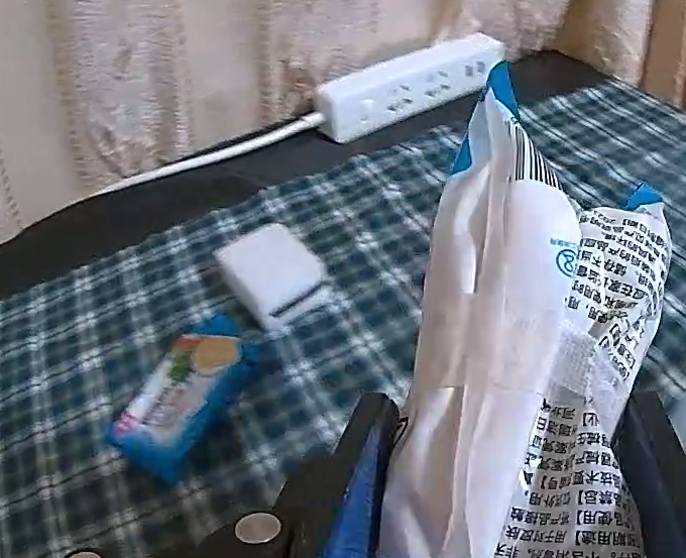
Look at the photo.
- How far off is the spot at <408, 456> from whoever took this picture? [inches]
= 3.9
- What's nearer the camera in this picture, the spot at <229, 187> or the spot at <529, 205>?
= spot at <529, 205>
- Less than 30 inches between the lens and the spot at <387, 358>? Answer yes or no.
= Yes
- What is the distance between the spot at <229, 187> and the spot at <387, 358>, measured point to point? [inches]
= 8.8
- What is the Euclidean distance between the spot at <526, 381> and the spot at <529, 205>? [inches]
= 1.4
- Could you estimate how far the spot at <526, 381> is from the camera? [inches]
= 3.9
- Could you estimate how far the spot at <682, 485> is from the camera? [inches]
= 3.1
